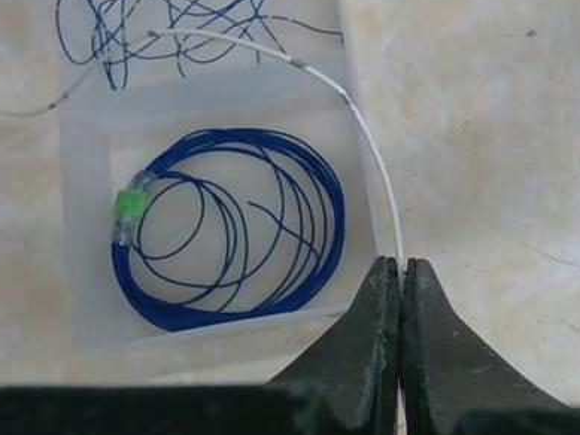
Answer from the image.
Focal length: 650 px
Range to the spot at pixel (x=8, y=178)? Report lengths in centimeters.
Approx. 46.2 cm
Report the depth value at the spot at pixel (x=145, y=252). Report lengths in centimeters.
Approx. 42.3 cm
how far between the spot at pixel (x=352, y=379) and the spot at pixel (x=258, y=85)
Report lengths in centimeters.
Approx. 36.5 cm
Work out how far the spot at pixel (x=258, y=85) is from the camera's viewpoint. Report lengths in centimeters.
Approx. 43.0 cm
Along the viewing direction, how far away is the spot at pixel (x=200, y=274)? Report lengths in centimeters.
Approx. 41.3 cm
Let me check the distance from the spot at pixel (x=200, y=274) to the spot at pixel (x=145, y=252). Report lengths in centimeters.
Approx. 3.8 cm
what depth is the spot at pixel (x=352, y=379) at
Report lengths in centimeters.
Approx. 8.2 cm
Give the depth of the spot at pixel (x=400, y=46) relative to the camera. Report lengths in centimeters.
Approx. 42.0 cm
